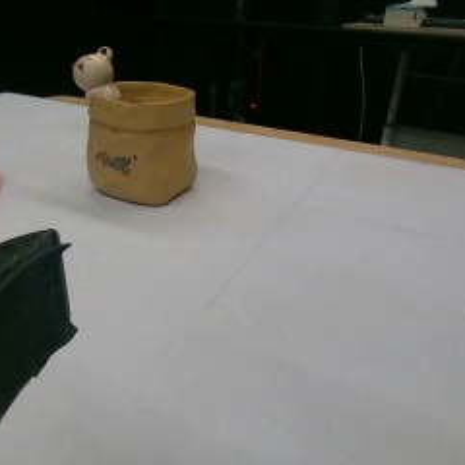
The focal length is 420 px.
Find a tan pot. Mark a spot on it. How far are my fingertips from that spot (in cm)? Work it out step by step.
Where the fingertips would meet: pixel (270, 256), depth ~ 11.2 cm
Tan pot: pixel (140, 144), depth ~ 29.4 cm
Forward = object depth - fingertip depth = 29.4 - 11.2 = 18.2 cm
Right of the fingertips ~ -7.6 cm
Down from the fingertips ~ -6.8 cm
Distance = sqrt(forward**2 + right**2 + down**2) = sqrt(18.2**2 + (-7.6)**2 + (-6.8)**2) = 20.9 cm
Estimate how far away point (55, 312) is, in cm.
8.5
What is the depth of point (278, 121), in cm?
200.7
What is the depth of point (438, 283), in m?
0.242
